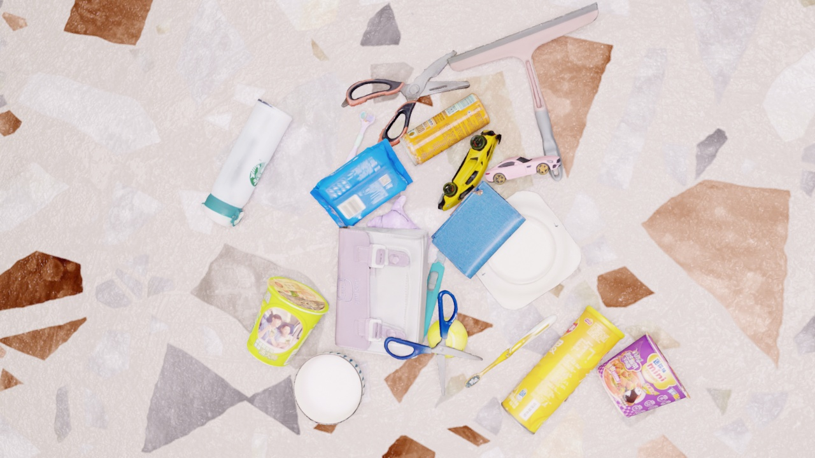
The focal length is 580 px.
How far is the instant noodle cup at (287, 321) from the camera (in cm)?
98.1
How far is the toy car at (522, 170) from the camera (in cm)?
93.5
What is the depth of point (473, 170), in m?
0.932
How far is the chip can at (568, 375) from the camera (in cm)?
91.7
